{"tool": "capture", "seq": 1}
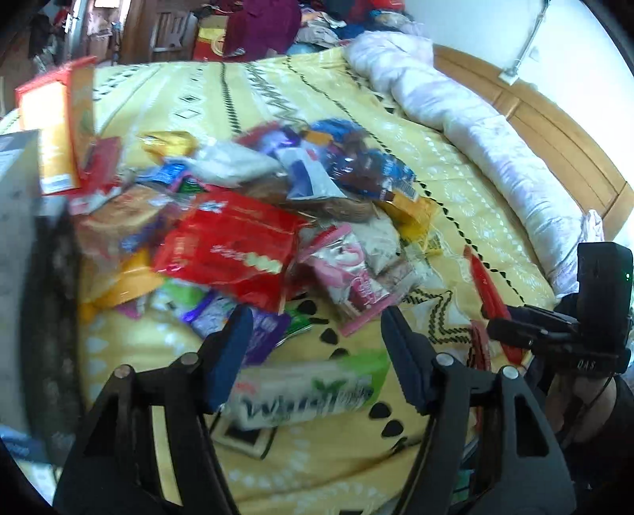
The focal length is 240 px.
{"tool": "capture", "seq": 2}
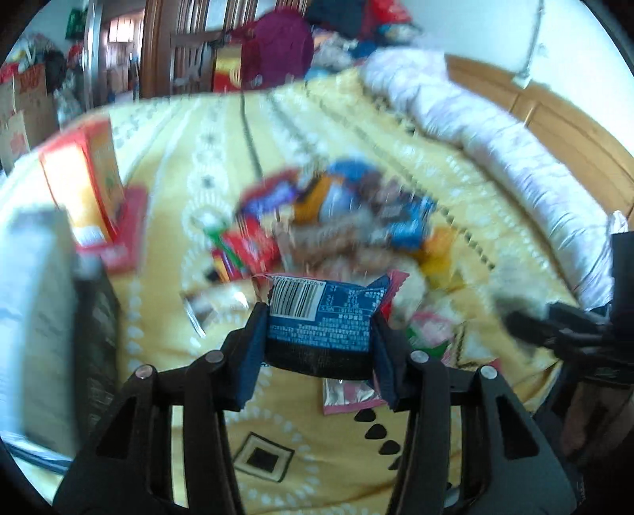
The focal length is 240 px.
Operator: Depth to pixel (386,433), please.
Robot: 0.148 m or so.
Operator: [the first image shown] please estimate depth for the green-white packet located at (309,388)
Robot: About 0.131 m from the camera.
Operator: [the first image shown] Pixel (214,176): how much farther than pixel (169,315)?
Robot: 0.052 m more distance.
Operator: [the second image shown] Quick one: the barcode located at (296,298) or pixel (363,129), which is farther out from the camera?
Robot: Pixel (363,129) is the farther one.
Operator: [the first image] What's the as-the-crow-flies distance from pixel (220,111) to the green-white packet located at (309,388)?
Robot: I'd say 0.499 m.
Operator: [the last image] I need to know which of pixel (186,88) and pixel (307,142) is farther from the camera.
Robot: That would be pixel (186,88).
